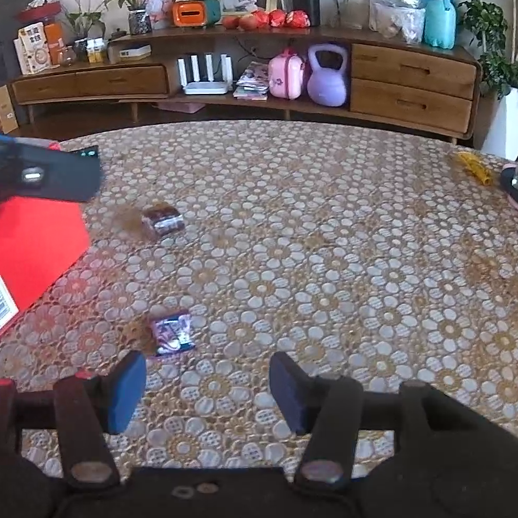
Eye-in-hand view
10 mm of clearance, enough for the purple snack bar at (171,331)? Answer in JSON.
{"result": false}
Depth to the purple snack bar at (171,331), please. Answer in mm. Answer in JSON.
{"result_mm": 256}
